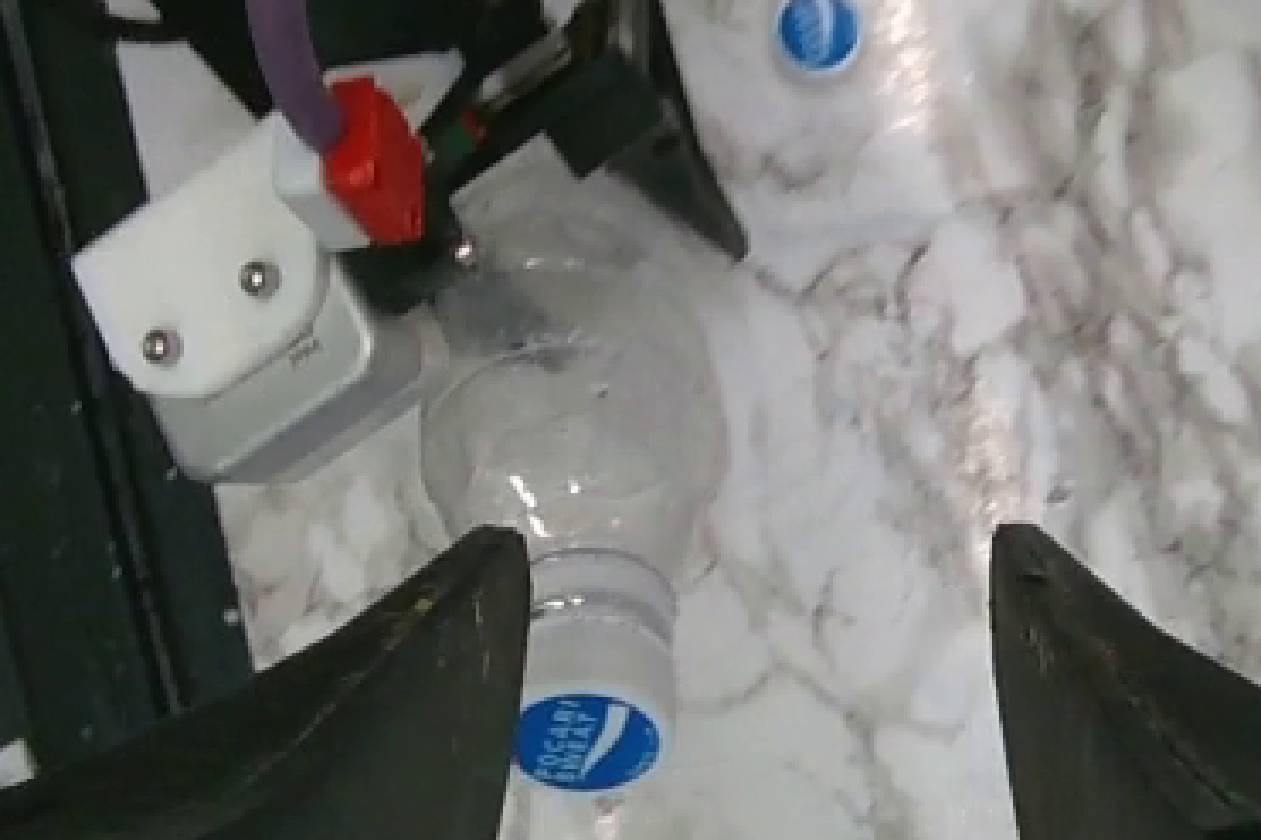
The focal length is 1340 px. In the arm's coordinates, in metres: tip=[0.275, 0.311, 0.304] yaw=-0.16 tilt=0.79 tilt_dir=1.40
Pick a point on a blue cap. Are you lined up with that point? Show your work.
Blue cap: pixel (586, 739)
Spot straight below the gripper: (786, 365)
Offset right in the image ≈ -0.029 m
Offset up in the image ≈ -0.043 m
Image right, in the arm's axes = (cos(yaw), sin(yaw)) = (cos(-0.16), sin(-0.16)) = (0.987, -0.159)
Image up, in the arm's axes = (-sin(yaw), cos(yaw)) = (0.159, 0.987)
Move = offset right · image right + offset up · image up = -0.029 · (0.987, -0.159) + (-0.043) · (0.159, 0.987) = (-0.035, -0.038) m
Goal = tip + move = (0.275, 0.311) + (-0.035, -0.038) = (0.240, 0.273) m
Length of the move = √((-0.035)² + (-0.038)²) = 0.052 m
Lined up (within 0.02 m)? 0.052 ≥ 0.02, so no
